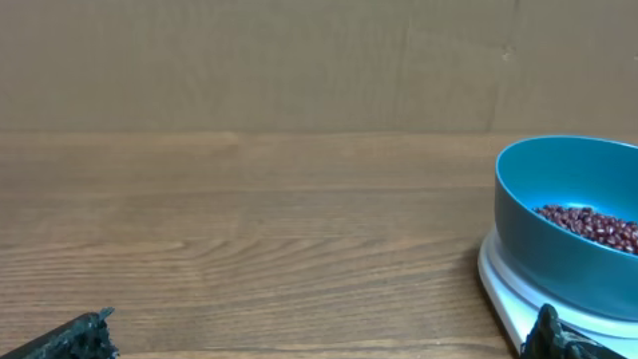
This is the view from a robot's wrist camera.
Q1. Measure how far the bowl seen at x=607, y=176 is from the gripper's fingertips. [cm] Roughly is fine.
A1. about 36 cm

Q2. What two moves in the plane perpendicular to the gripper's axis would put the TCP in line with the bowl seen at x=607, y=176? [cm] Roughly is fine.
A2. right 24 cm, down 8 cm

